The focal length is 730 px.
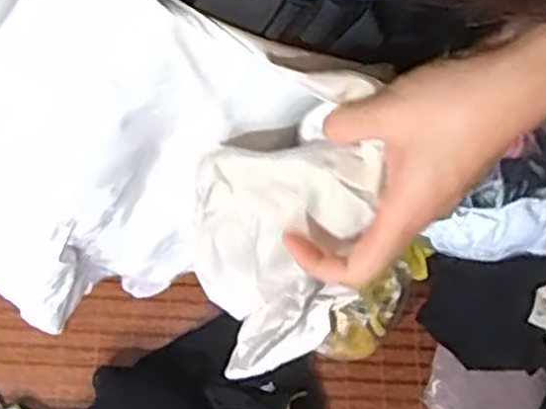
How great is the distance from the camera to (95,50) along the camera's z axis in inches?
16.29

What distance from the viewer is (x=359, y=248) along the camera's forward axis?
0.390 metres

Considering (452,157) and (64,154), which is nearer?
(452,157)

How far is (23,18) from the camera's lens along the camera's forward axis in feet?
1.353

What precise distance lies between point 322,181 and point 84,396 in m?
0.924

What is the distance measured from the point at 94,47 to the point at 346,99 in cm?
14.8

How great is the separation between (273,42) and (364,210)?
10.6 centimetres

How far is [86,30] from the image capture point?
1.327ft

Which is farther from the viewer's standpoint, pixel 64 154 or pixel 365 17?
pixel 64 154

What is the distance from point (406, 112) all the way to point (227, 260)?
18.8 centimetres

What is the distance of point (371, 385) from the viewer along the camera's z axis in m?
1.262

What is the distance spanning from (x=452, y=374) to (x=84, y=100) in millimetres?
906

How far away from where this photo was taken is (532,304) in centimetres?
119.1

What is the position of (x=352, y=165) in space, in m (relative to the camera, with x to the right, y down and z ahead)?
(0.040, -0.021, 0.398)

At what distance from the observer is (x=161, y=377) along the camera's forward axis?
114.7 centimetres

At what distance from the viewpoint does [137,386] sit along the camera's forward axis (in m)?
1.134

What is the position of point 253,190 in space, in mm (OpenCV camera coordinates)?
(-13, -9, 440)

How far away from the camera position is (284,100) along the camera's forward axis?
0.408 metres

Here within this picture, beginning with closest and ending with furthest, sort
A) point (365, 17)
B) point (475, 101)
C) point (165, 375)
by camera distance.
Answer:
point (475, 101) < point (365, 17) < point (165, 375)

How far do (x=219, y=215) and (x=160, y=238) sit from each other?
1.448 feet

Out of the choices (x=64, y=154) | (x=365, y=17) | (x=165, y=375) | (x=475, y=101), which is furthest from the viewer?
(x=165, y=375)

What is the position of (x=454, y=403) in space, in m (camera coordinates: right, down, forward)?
(0.268, 0.303, 1.187)
